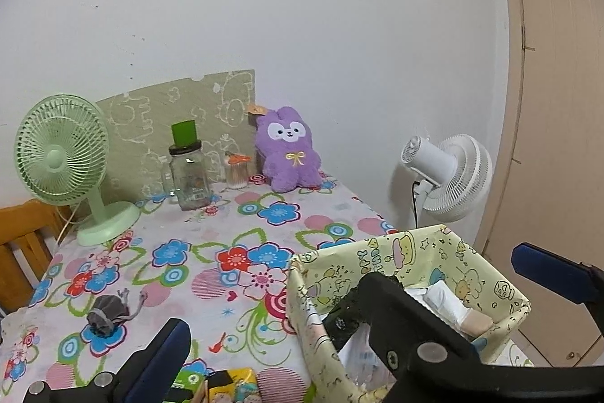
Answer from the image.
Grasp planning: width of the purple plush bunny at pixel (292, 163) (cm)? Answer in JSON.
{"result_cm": 11.7}

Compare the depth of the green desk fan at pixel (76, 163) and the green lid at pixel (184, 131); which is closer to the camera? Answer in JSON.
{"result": "green desk fan"}

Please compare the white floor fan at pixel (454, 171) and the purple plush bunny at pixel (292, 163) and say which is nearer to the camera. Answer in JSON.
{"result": "purple plush bunny"}

